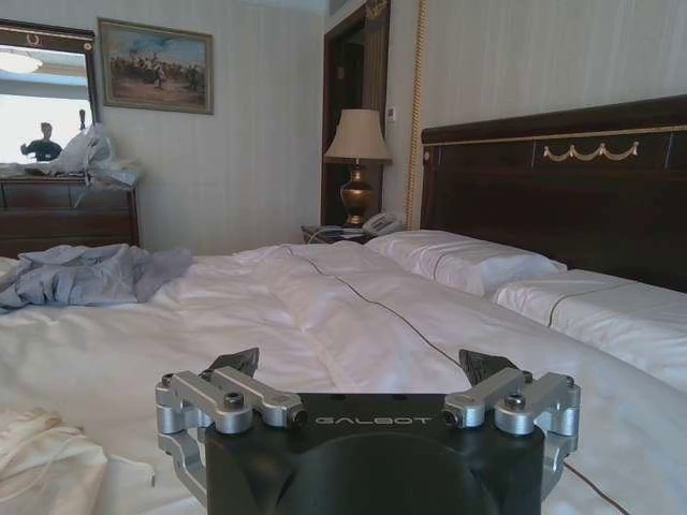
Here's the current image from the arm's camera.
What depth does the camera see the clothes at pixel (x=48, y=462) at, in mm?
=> About 487 mm.
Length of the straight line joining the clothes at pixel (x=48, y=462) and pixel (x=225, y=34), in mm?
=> About 3593 mm.
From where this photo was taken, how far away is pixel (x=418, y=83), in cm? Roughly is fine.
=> About 239 cm.
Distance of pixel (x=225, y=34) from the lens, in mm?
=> About 3372 mm.
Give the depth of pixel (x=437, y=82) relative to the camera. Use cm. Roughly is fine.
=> About 223 cm.
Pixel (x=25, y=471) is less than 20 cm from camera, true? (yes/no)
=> No.
